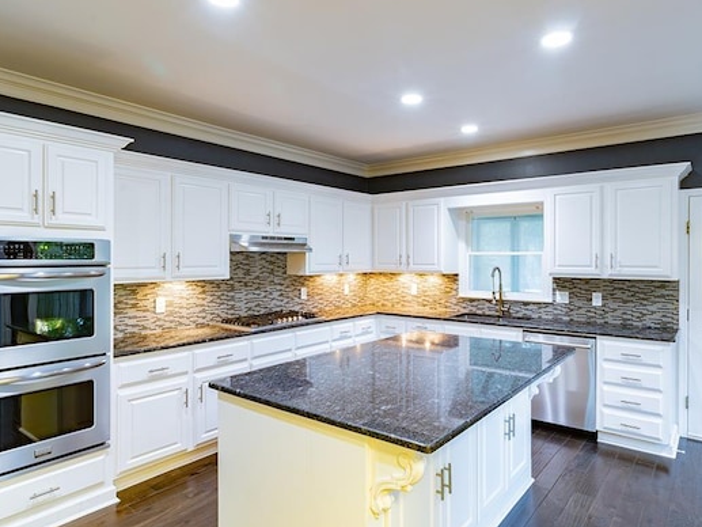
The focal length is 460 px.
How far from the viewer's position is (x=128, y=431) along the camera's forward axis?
3.03 metres

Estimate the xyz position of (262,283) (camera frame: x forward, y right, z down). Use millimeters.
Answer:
(4672, -897, 198)

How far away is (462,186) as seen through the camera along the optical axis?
481cm

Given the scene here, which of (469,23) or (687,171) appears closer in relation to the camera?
(469,23)

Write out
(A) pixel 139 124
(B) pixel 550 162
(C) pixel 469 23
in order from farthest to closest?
(B) pixel 550 162 > (A) pixel 139 124 > (C) pixel 469 23

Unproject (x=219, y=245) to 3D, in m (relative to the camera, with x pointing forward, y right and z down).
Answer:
(3.90, -1.12, -0.16)

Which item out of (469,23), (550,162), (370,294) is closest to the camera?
(469,23)

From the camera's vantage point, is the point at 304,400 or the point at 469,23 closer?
the point at 304,400

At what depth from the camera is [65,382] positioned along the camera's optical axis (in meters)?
2.69

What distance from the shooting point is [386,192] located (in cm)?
585

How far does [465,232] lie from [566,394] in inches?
78.9

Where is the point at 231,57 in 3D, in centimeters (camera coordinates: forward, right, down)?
(269, -70, -122)

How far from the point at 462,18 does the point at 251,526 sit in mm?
2594

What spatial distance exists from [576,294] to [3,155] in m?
4.57

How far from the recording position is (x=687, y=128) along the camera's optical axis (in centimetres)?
379

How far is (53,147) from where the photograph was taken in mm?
2640

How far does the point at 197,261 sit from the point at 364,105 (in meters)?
1.83

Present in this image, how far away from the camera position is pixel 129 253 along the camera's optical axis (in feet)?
10.9

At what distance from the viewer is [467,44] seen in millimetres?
2500

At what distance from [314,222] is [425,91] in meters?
1.97

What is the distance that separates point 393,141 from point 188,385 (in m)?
2.98

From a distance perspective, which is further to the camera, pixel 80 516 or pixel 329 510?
pixel 80 516

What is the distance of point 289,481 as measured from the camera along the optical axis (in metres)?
1.93
